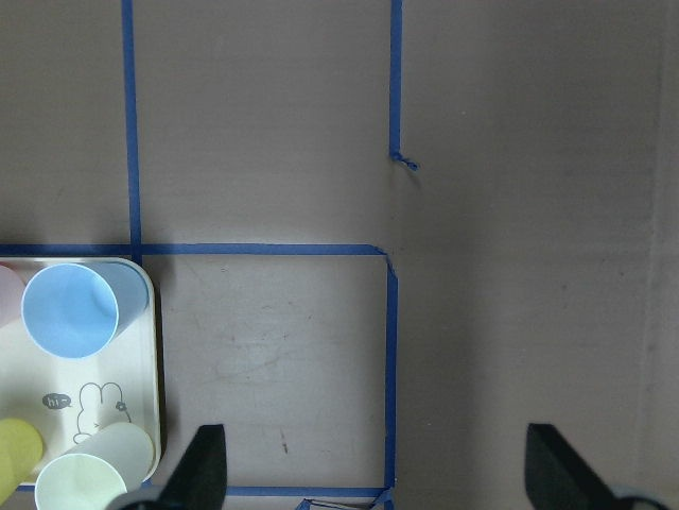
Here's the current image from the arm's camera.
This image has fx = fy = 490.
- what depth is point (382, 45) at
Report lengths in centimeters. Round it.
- ~44 centimeters
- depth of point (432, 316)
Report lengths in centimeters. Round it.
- ~46 centimeters
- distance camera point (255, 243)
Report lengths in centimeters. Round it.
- ~46 centimeters
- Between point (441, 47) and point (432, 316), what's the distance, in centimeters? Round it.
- ~24 centimeters
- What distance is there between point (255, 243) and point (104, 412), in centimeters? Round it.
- ~22 centimeters
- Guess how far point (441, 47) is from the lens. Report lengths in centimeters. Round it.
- ~44 centimeters
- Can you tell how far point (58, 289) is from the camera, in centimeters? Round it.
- ~42 centimeters
